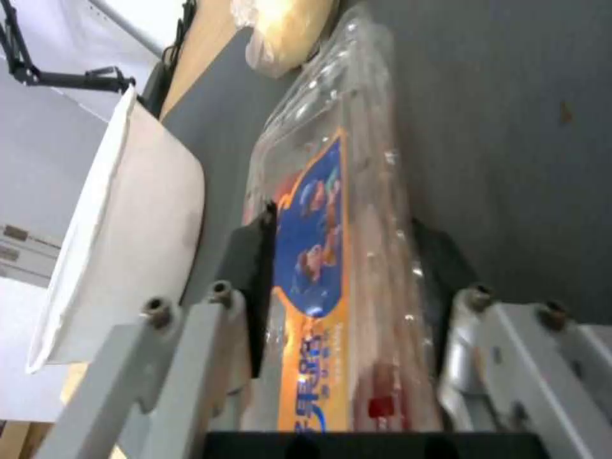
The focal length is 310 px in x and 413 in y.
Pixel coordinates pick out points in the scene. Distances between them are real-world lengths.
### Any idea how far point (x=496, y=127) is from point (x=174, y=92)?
Estimated: 62.7 cm.

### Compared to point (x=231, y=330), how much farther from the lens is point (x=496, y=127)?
About 3.6 cm further away.

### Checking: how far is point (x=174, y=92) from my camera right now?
The depth is 61.9 cm.

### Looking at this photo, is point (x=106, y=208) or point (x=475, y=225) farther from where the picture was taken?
Point (x=106, y=208).

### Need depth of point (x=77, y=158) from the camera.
The depth is 100.9 cm.

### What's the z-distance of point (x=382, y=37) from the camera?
Somewhere near 17.7 cm.

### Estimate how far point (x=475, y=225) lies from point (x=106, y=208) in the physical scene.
They're about 25.1 cm apart.

